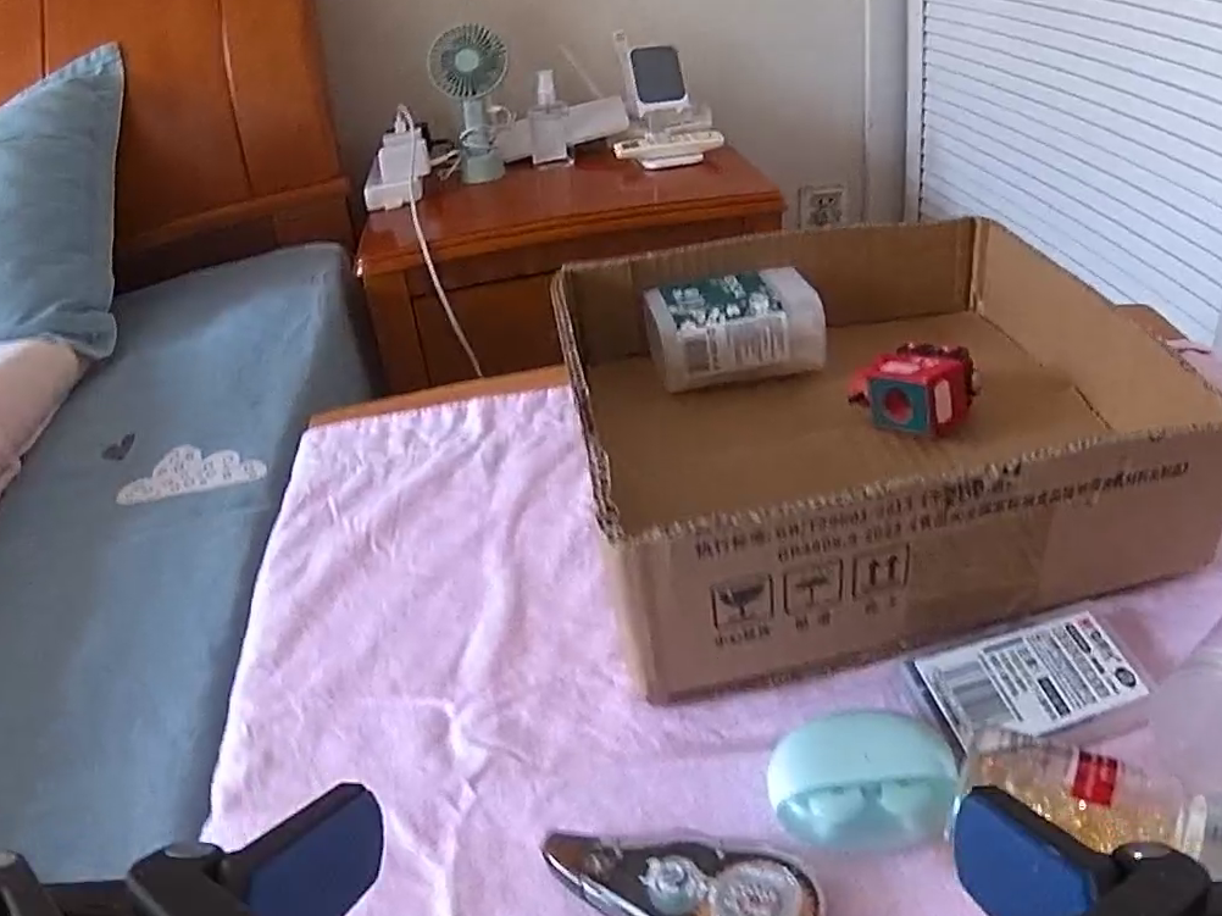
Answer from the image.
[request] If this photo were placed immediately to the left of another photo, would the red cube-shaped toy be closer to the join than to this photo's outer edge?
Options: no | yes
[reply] yes
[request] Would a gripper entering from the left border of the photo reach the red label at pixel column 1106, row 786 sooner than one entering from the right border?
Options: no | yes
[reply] no
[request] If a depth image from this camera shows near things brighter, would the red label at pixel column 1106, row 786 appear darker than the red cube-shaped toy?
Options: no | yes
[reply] no
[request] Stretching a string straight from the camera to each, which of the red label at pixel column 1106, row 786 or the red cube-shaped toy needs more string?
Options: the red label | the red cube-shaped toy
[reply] the red cube-shaped toy
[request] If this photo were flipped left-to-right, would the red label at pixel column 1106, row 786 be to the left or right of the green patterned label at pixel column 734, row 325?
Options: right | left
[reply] left
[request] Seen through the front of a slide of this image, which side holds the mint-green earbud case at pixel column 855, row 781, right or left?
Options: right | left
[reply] right
